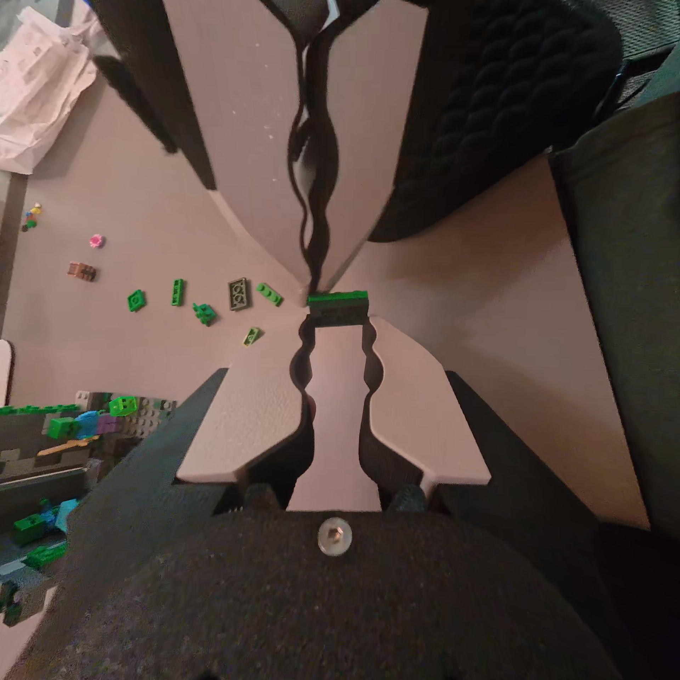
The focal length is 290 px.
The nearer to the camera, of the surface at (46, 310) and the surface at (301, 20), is the surface at (301, 20).
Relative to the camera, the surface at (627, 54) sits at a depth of 20.0 centimetres.
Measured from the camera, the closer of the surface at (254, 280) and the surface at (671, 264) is the surface at (671, 264).
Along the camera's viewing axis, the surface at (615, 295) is 13.8 centimetres out.
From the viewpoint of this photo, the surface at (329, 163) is 9.1 centimetres away.
